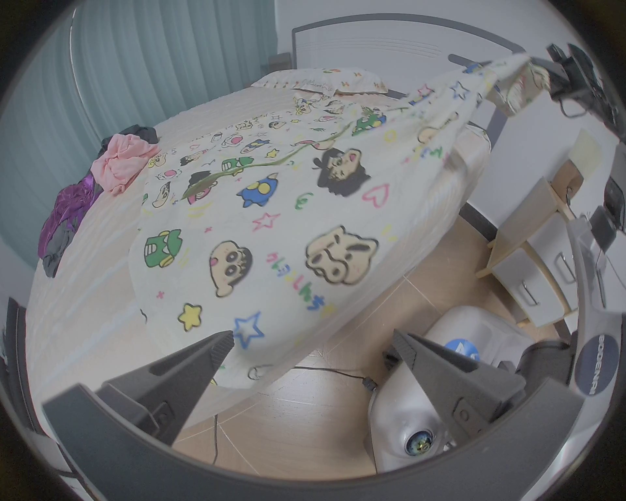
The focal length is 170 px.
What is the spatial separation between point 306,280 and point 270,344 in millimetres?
59

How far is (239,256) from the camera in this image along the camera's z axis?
0.131m

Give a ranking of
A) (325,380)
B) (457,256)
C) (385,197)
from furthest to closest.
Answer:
(457,256)
(325,380)
(385,197)

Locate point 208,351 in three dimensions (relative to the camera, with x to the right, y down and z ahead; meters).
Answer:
(-0.049, 0.048, 0.065)

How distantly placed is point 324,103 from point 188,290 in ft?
1.749

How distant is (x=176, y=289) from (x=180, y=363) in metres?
0.089

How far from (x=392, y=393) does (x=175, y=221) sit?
0.401m

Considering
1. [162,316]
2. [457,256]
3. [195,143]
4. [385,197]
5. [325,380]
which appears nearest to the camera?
[162,316]

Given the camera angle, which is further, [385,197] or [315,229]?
[385,197]

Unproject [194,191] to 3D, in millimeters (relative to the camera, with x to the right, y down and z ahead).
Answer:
(-146, -73, 179)

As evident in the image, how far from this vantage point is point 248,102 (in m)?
0.514

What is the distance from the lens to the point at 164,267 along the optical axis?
125mm

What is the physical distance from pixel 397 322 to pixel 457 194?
416mm

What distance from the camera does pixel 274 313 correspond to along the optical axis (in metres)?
0.126

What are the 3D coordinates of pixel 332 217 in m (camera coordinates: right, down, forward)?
(0.019, -0.030, 0.155)

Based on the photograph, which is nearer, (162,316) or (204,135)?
(162,316)

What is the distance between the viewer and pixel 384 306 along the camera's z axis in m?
0.527

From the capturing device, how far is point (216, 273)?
0.401ft

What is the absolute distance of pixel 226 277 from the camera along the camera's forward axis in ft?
0.399

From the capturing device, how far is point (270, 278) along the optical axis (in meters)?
0.128

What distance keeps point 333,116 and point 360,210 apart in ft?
0.996

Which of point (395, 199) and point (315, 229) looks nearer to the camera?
point (315, 229)

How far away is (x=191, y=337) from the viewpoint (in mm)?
103
